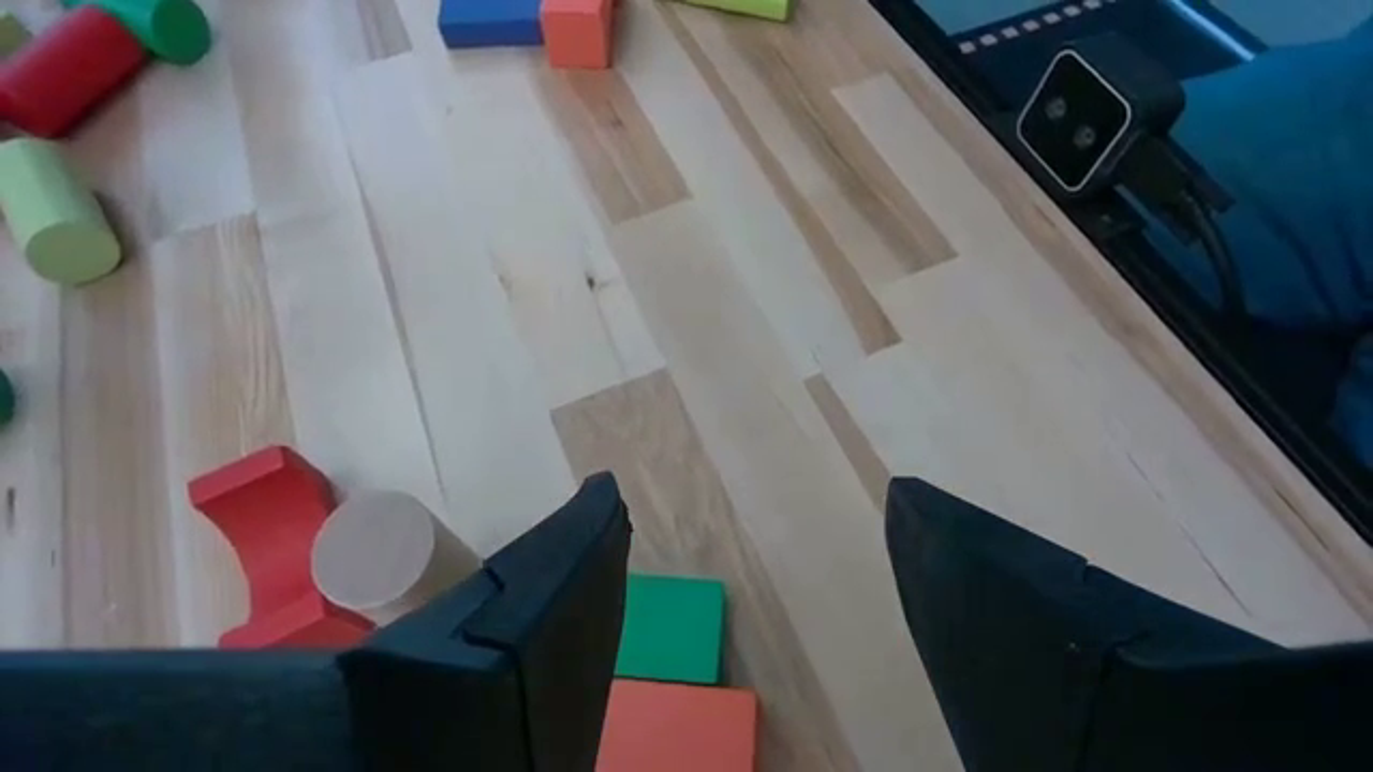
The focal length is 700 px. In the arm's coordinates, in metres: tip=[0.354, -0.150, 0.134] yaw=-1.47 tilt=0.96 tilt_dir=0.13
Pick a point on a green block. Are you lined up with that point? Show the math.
Green block: pixel (670, 629)
Spot straight below the gripper: (742, 685)
Offset right in the image: about -0.021 m
Offset up in the image: about 0.012 m
Image right, in the arm's axes = (cos(yaw), sin(yaw)) = (cos(-1.47), sin(-1.47)) = (0.101, -0.995)
Image up, in the arm's axes = (-sin(yaw), cos(yaw)) = (0.995, 0.101)
Move = offset right * image right + offset up * image up = -0.021 * (0.101, -0.995) + 0.012 * (0.995, 0.101) = (0.010, 0.022) m
Target = tip + move = (0.354, -0.150) + (0.010, 0.022) = (0.364, -0.128) m
Length of the move = sqrt(0.010^2 + 0.022^2) = 0.024 m
Lined up (within 0.02 m)? 0.024 >= 0.02, so no
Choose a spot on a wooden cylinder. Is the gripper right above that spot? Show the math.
Wooden cylinder: pixel (385, 560)
Spot straight below the gripper: (742, 685)
Offset right in the image: about -0.087 m
Offset up in the image: about 0.015 m
Image right, in the arm's axes = (cos(yaw), sin(yaw)) = (cos(-1.47), sin(-1.47)) = (0.101, -0.995)
Image up, in the arm's axes = (-sin(yaw), cos(yaw)) = (0.995, 0.101)
Move = offset right * image right + offset up * image up = -0.087 * (0.101, -0.995) + 0.015 * (0.995, 0.101) = (0.006, 0.088) m
Target = tip + move = (0.354, -0.150) + (0.006, 0.088) = (0.360, -0.062) m
Length of the move = sqrt(0.006^2 + 0.088^2) = 0.088 m
Lined up (within 0.02 m)? 0.088 >= 0.02, so no
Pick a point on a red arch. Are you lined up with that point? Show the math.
Red arch: pixel (256, 515)
Spot straight below the gripper: (742, 685)
Offset right in the image: about -0.150 m
Offset up in the image: about 0.044 m
Image right, in the arm's axes = (cos(yaw), sin(yaw)) = (cos(-1.47), sin(-1.47)) = (0.101, -0.995)
Image up, in the arm's axes = (-sin(yaw), cos(yaw)) = (0.995, 0.101)
Move = offset right * image right + offset up * image up = -0.150 * (0.101, -0.995) + 0.044 * (0.995, 0.101) = (0.029, 0.154) m
Target = tip + move = (0.354, -0.150) + (0.029, 0.154) = (0.383, 0.004) m
Length of the move = sqrt(0.029^2 + 0.154^2) = 0.157 m
Lined up (within 0.02 m)? 0.157 >= 0.02, so no
